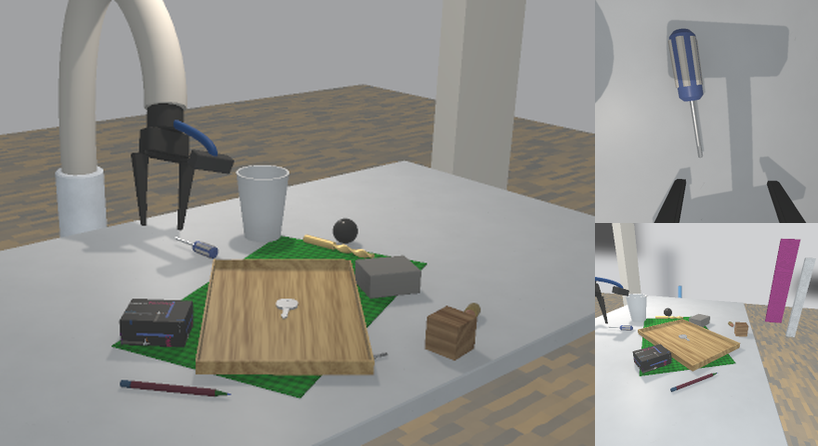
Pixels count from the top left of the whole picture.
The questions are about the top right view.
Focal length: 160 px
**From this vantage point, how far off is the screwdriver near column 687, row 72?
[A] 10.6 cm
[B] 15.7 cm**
A

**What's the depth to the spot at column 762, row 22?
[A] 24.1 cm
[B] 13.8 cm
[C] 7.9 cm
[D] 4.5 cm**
B

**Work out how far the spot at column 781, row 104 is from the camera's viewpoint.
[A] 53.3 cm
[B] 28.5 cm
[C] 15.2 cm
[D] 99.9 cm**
C

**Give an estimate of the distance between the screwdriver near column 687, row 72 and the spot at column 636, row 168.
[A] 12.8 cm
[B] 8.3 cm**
B

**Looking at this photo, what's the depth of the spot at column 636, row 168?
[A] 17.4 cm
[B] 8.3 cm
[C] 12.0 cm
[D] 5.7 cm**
C

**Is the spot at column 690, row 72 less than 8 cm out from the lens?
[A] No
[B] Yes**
A

